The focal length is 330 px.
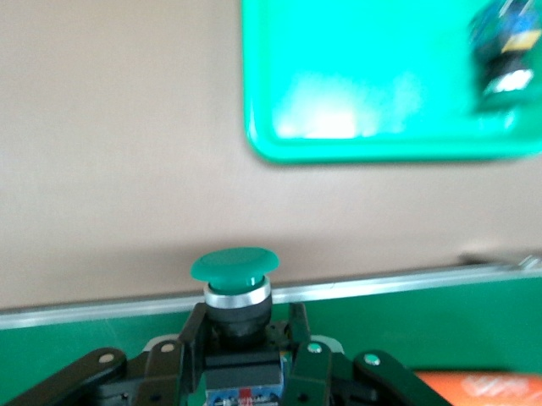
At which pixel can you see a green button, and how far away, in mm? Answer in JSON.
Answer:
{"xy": [235, 270], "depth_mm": 138}

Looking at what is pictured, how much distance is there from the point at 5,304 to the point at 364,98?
35.4 cm

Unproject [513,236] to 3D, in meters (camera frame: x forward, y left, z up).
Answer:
(0.282, -0.209, -0.028)

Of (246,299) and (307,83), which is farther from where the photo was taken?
(307,83)

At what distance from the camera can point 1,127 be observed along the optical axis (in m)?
0.276

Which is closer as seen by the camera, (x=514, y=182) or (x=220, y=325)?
(x=220, y=325)

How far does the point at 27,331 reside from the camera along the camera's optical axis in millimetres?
206

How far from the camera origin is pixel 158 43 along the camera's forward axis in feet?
0.904

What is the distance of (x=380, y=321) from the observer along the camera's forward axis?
21.0 cm

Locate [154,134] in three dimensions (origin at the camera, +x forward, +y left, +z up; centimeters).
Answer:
(27.7, 10.1, 5.9)

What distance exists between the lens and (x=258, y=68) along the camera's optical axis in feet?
0.851

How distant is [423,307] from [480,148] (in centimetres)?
13.5

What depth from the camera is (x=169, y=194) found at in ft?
0.914

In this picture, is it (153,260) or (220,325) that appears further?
(153,260)

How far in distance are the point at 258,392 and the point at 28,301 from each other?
25.4 centimetres

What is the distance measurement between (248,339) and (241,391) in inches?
0.76

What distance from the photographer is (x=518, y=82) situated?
25.3 cm

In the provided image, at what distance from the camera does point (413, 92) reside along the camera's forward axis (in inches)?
10.97
